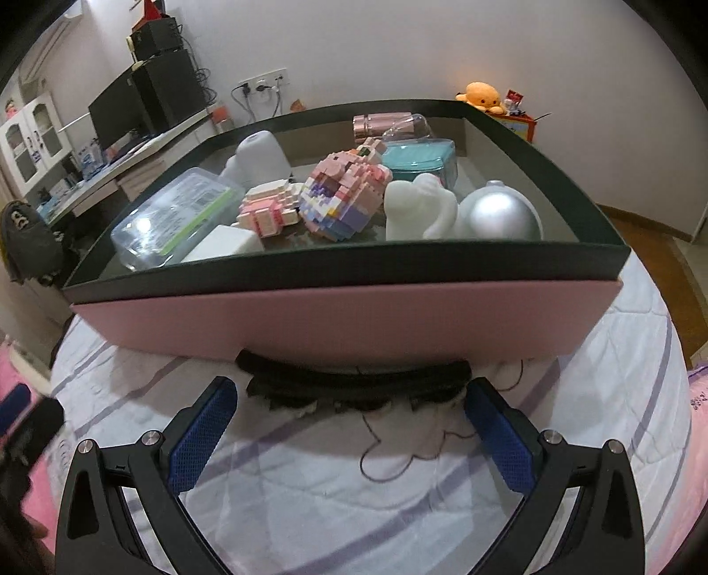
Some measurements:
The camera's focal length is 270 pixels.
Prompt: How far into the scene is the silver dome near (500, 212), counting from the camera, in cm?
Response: 8.9

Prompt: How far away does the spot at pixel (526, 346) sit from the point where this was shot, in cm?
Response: 8.9

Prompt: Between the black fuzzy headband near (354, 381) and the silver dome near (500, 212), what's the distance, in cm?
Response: 8.6

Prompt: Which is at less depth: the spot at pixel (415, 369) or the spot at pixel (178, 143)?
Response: spot at pixel (415, 369)

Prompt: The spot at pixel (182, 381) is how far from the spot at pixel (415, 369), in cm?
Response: 12.2

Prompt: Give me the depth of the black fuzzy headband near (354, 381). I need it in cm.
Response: 10.1

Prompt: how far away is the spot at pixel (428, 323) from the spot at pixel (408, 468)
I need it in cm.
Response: 5.9

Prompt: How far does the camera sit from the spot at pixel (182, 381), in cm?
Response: 12.7

